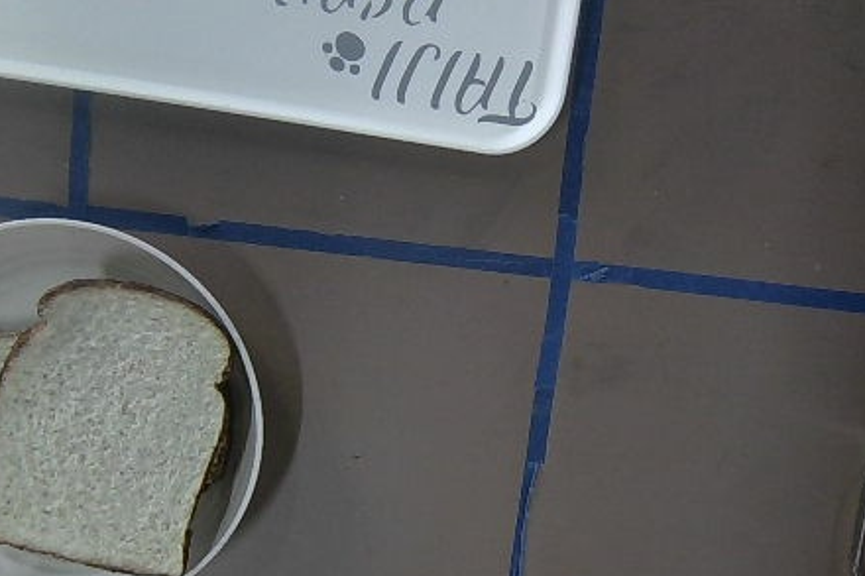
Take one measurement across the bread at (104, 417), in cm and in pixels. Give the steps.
Actual size ~ 13.1 cm
Edges: (63, 556), (143, 287)
Apparent size = sqrt((143 - 63)**2 + (556 - 287)**2) = 281 px
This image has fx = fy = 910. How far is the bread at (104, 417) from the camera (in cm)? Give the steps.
Depth = focal length * actual size / apparent size = 910 * 13.1 / 281 = 42.4 cm
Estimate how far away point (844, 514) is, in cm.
47.7
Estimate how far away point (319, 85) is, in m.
0.443
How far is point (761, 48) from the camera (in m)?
0.444
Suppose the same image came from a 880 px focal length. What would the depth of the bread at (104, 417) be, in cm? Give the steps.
Depth = focal length * actual size / apparent size = 880 * 13.1 / 281 = 41.0 cm
